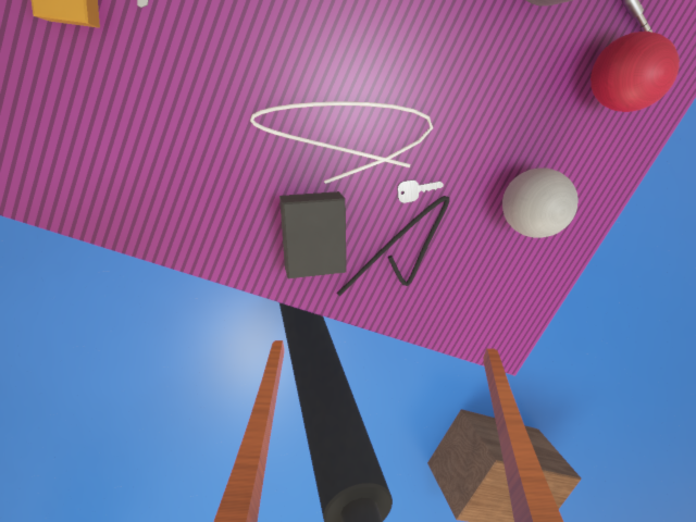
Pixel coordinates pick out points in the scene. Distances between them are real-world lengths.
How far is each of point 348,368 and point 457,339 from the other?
83.3 cm

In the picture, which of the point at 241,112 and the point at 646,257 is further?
the point at 646,257

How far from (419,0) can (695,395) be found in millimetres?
2075

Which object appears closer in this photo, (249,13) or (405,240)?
(249,13)

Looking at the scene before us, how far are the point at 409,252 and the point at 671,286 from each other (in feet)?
4.849

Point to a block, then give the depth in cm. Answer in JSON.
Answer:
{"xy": [313, 234], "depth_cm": 38.4}

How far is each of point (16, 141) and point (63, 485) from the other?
1260 mm

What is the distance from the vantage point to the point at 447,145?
0.413 m

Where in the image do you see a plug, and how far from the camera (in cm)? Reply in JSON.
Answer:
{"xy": [636, 13], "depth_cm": 39.9}

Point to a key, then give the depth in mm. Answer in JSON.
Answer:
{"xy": [414, 189], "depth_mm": 418}

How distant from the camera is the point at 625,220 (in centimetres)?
133.6

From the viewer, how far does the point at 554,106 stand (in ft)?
1.391

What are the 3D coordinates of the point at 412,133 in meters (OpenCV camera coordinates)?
(0.059, -0.117, 0.401)

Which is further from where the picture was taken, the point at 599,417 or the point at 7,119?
the point at 599,417

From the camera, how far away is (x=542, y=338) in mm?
1438

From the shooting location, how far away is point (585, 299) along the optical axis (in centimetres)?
141.9

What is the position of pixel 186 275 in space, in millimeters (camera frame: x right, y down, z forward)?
(-398, 36, 1075)

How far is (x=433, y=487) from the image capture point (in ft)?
5.207

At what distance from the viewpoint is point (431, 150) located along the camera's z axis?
41.1cm

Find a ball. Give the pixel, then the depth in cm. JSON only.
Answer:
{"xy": [539, 202], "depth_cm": 39.1}

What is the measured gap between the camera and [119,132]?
0.344 metres
